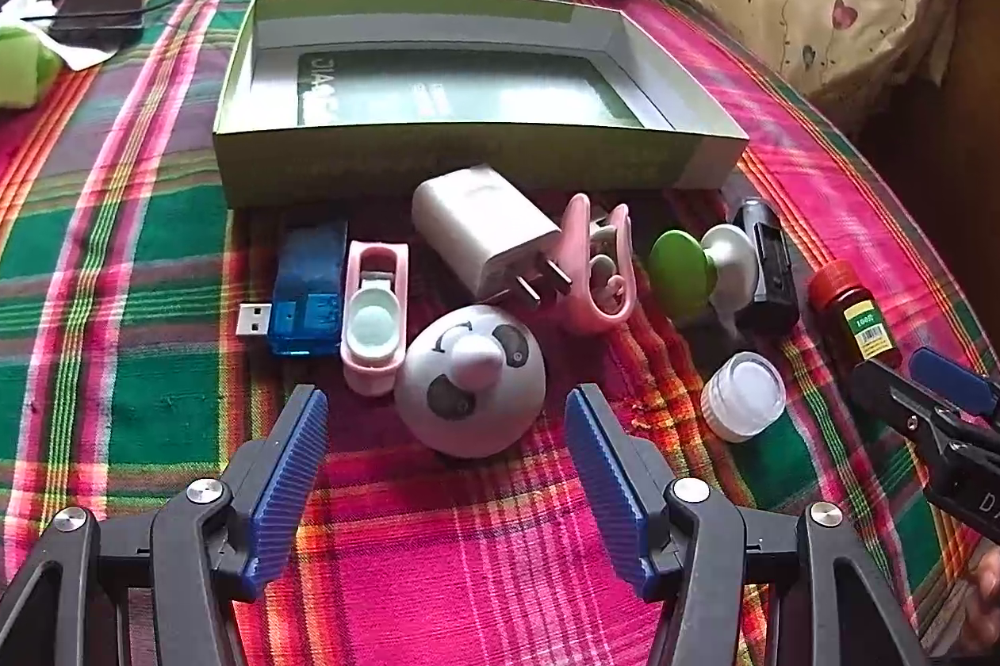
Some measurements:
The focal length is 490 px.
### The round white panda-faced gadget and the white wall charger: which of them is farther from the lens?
The white wall charger, it's more distant.

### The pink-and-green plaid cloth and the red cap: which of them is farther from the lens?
The red cap, it's more distant.

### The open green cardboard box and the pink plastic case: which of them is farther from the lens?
The open green cardboard box, it's more distant.

